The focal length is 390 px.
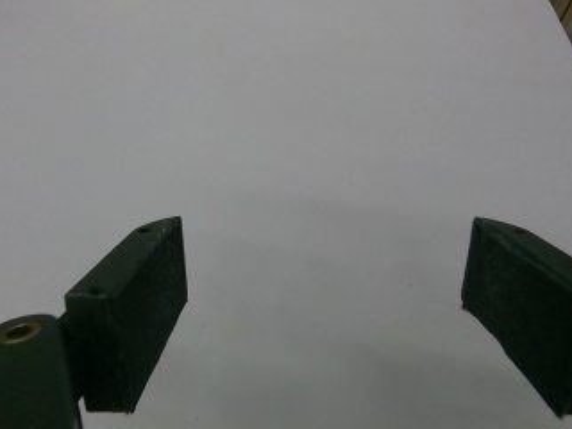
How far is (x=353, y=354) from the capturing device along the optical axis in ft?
0.41

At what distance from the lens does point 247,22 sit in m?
0.29

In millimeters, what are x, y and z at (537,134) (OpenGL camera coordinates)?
(131, 42, -200)

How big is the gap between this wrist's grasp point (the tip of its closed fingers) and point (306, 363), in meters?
0.04

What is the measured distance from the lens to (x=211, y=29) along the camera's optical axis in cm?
28.6

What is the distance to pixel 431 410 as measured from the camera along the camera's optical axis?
0.11 m

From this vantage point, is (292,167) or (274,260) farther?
(292,167)

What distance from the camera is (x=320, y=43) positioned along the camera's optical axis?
0.881 feet

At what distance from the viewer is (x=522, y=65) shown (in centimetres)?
24.8

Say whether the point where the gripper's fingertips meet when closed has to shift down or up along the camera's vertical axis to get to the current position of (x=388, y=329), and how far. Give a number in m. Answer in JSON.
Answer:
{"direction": "down", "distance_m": 0.032}

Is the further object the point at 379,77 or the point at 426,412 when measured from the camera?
the point at 379,77

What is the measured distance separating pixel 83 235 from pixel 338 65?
0.591 feet

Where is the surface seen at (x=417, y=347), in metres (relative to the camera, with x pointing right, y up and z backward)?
(0.043, -0.043, -0.126)

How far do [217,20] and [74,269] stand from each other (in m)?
0.23

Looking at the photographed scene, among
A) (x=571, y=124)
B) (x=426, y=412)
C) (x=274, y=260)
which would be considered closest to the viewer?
(x=426, y=412)

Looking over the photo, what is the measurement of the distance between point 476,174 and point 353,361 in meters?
0.11

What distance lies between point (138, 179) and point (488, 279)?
0.491 feet

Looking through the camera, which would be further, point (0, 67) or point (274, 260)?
point (0, 67)

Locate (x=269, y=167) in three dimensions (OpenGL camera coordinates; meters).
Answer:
(-0.008, 0.022, -0.184)

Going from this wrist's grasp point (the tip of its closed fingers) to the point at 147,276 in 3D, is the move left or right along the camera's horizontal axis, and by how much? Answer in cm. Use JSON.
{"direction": "left", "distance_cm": 3.7}

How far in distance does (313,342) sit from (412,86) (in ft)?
0.56

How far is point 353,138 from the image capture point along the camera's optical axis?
7.80 inches

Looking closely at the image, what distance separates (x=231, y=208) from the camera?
6.59 inches

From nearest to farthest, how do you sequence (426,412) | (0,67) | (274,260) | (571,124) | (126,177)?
(426,412) < (274,260) < (126,177) < (571,124) < (0,67)

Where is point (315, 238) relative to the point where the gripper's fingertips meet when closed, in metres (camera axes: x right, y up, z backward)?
(0.002, -0.003, -0.043)

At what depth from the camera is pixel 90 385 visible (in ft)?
0.21

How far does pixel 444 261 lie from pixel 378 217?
32 mm
